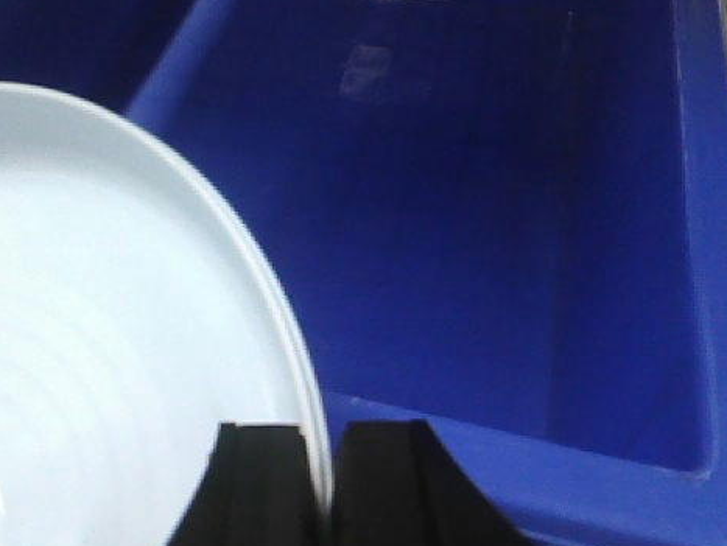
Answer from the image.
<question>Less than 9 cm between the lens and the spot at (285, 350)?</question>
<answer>No</answer>
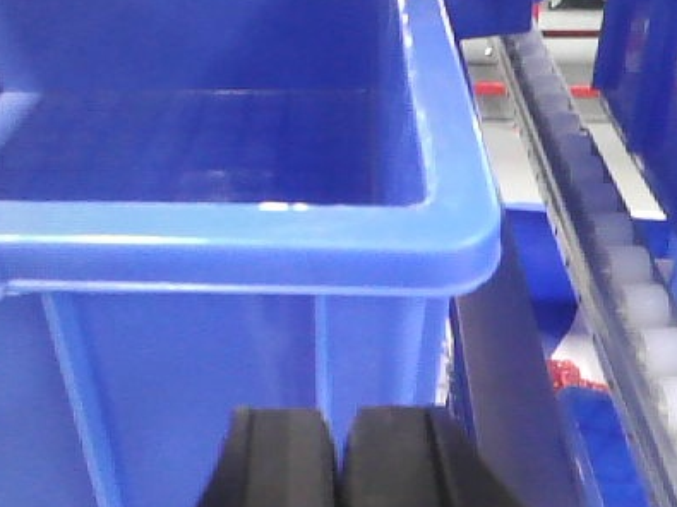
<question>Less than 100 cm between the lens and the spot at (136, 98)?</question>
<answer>Yes</answer>
